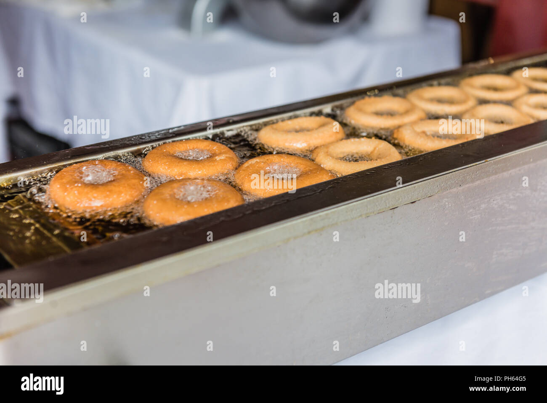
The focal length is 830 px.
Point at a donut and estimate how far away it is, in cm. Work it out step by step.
Position in the image: (189, 200)
Endpoints: (142, 208), (238, 191)
Size in pixels = sqrt((238 - 142)^2 + (208 - 191)^2) = 97 px
Actual size: about 8.8 cm
Depth = focal length * actual size / size in pixels = 830 * 8.8 / 97 = 75.3 cm
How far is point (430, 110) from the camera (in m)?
0.993
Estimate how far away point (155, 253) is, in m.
0.644
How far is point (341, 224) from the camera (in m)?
0.712
